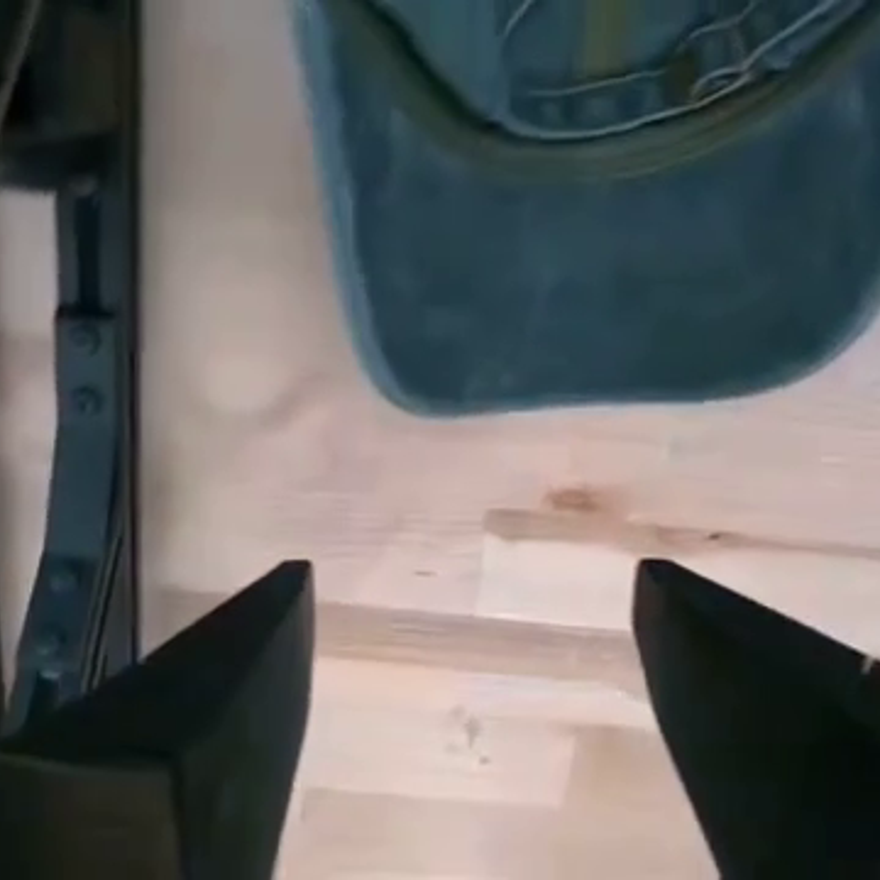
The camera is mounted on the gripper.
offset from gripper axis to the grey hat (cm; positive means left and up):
-5.7, 5.3
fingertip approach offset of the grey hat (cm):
15.2
